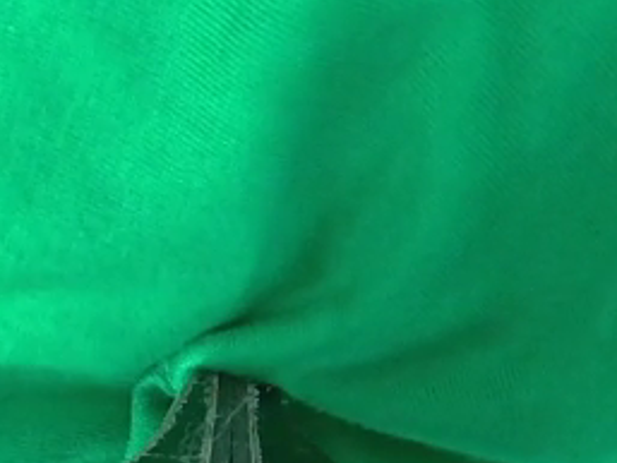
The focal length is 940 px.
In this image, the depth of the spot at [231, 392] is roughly 12.6 cm.
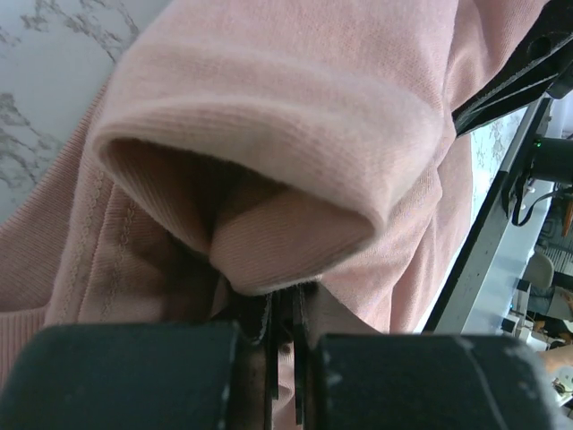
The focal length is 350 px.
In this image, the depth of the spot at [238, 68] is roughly 7.3 cm.
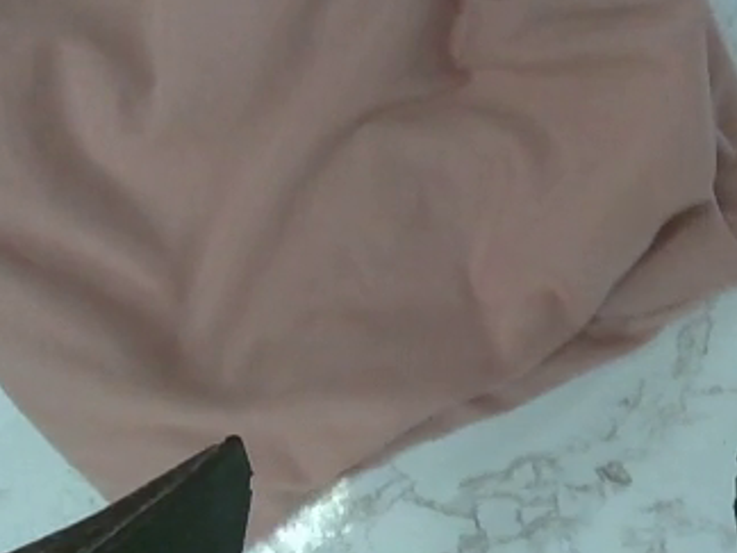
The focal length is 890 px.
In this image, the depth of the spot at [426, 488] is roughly 29.9 cm.
